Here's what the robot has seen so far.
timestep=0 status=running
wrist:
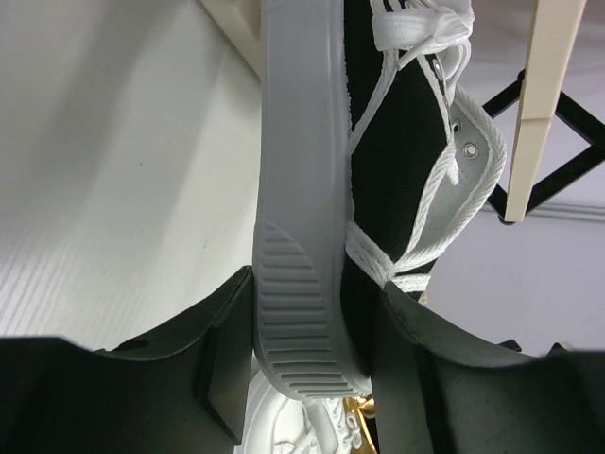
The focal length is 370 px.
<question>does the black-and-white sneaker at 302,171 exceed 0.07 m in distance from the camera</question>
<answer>yes</answer>
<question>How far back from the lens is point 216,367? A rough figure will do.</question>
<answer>0.08 m</answer>
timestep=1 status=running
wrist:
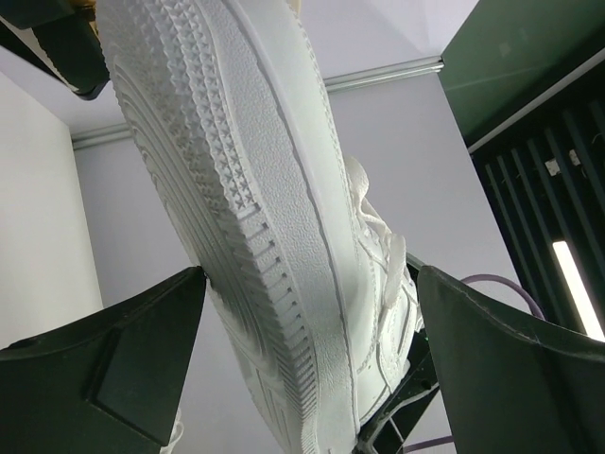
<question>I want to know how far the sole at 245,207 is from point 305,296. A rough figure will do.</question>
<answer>0.04 m</answer>
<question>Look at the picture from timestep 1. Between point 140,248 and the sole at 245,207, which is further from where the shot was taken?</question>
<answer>point 140,248</answer>
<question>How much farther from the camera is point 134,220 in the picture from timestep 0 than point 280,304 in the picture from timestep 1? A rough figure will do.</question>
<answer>0.12 m</answer>
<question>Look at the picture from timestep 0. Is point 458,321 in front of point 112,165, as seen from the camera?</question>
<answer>no</answer>
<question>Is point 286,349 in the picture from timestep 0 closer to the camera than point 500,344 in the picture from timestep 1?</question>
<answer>no</answer>
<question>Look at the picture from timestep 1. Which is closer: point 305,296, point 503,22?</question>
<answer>point 305,296</answer>
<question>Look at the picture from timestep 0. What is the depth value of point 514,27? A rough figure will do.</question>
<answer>0.51 m</answer>
